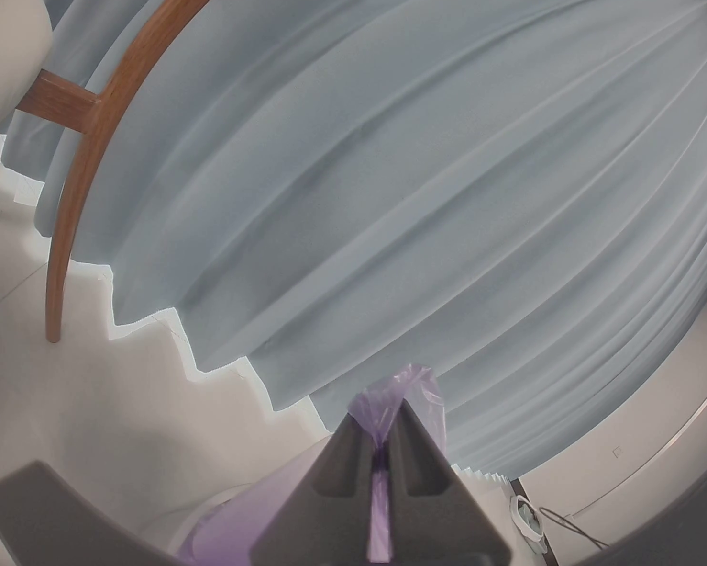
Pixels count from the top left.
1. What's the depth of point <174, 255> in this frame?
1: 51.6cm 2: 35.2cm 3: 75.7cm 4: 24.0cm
2
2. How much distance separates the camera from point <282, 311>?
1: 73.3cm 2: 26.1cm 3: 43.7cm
3
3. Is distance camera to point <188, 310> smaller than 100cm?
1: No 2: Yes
2
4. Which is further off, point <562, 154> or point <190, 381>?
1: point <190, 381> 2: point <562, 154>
1
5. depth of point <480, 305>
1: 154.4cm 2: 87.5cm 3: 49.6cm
3
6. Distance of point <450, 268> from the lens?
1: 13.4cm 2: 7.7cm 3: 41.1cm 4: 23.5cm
3
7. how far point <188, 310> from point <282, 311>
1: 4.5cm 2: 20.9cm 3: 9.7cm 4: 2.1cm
2
